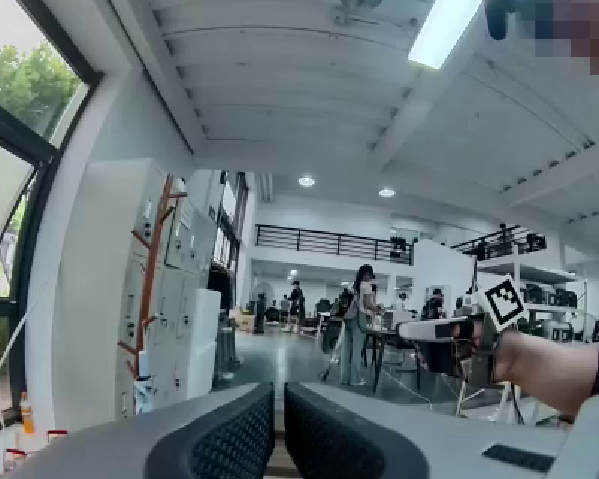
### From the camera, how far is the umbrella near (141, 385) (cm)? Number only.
57.3

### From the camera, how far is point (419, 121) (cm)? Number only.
167.3

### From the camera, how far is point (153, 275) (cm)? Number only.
74.2

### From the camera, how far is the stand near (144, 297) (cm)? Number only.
69.8

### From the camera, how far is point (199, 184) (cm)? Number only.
267.0

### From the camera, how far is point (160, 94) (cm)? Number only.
153.9

